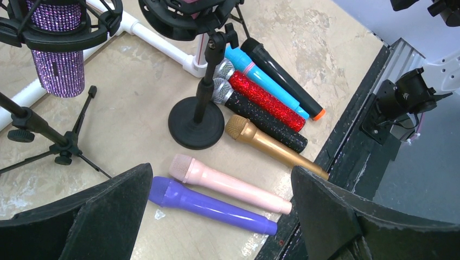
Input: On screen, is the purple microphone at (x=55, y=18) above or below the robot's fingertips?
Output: Above
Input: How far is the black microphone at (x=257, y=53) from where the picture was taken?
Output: ~52 centimeters
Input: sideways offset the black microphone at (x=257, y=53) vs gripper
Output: Right 6 centimeters
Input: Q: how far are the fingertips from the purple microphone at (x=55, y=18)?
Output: ~16 centimeters
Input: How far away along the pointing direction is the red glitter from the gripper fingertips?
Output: ~30 centimeters
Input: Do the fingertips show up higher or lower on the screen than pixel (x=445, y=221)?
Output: Higher
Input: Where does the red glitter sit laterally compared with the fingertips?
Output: Right 6 centimeters
